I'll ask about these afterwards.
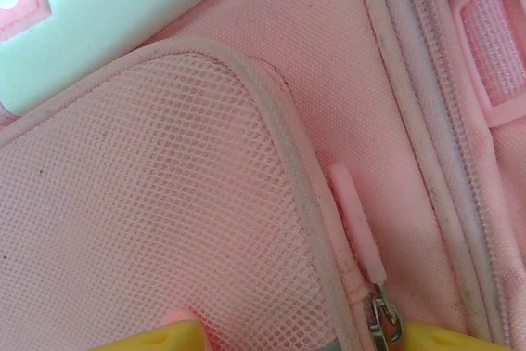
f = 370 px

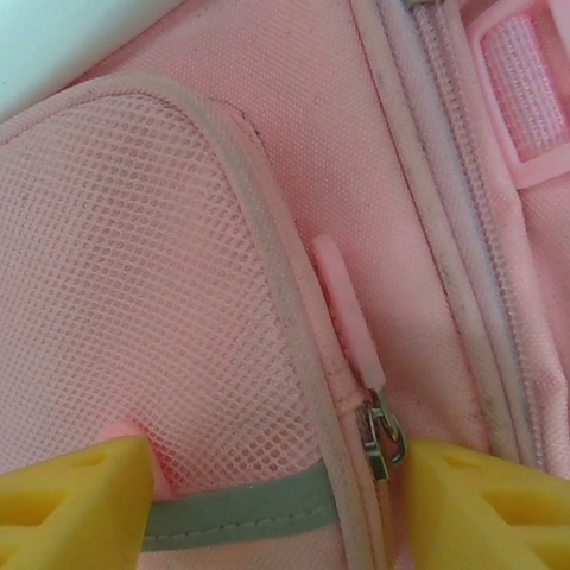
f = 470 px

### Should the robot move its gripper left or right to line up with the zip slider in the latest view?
right

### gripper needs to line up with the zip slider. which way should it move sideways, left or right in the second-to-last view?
right

